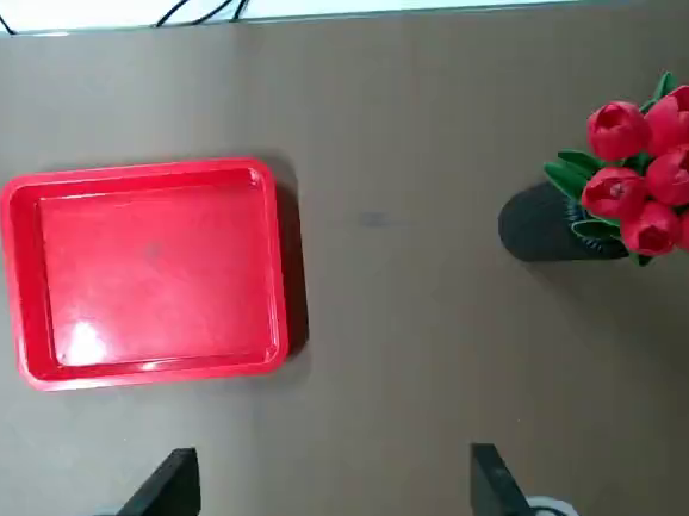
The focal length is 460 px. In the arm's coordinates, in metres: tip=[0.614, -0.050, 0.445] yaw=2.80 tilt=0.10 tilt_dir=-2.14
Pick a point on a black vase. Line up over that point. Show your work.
Black vase: at (547, 225)
Where the gripper would land: (350, 324)
Gap right in the picture ≈ 0.196 m
Gap up in the picture ≈ 0.110 m
Picture right, in the arm's axes = (cos(yaw), sin(yaw)) = (cos(2.80), sin(2.80)) = (-0.942, 0.335)
Picture up, in the arm's axes = (-sin(yaw), cos(yaw)) = (-0.335, -0.942)
Move = gap right × picture right + gap up × picture up = 0.196 × (-0.942, 0.335) + 0.110 × (-0.335, -0.942) = (-0.221, -0.038) m
New position = tip + move = (0.614, -0.050) + (-0.221, -0.038) = (0.393, -0.088) m
Length of the move = √((-0.221)² + (-0.038)²) = 0.224 m
Lined up before moving (within 0.02 m)? 0.224 ≥ 0.02, so no
